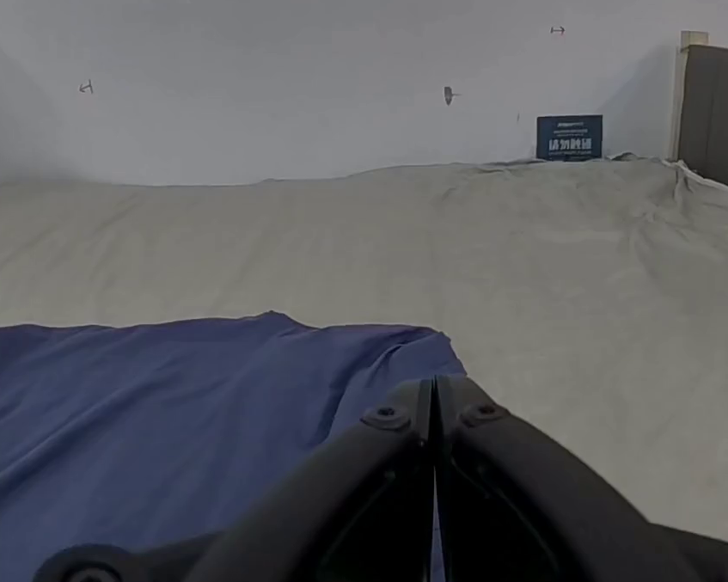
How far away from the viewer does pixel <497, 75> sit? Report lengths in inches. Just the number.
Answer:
41.2
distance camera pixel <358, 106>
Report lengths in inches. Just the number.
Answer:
43.8
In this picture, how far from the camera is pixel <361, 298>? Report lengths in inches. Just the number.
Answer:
26.1
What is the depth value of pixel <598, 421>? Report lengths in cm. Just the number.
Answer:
42.8
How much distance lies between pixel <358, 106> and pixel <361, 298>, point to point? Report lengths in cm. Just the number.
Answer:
63.6
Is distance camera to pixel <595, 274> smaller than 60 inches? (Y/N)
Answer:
Y.
